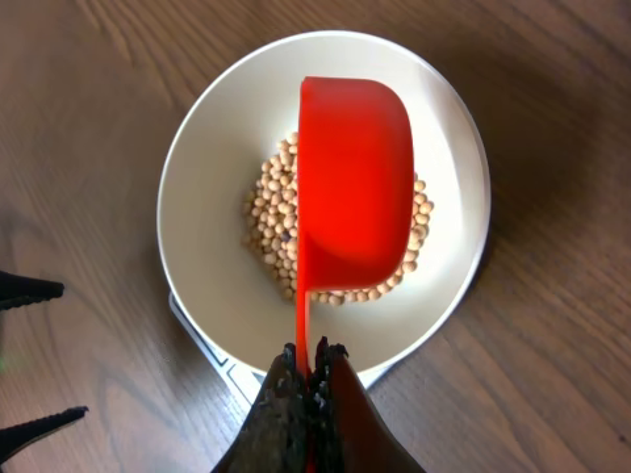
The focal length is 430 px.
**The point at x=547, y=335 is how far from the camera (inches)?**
9.9 in

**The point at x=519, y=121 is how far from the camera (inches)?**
10.4 in

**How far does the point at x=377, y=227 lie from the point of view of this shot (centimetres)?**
9.5 cm

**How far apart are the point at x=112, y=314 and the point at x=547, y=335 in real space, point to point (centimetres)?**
33.5 cm

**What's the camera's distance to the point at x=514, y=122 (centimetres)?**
26.6 cm

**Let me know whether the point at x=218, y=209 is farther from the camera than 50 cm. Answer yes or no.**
No

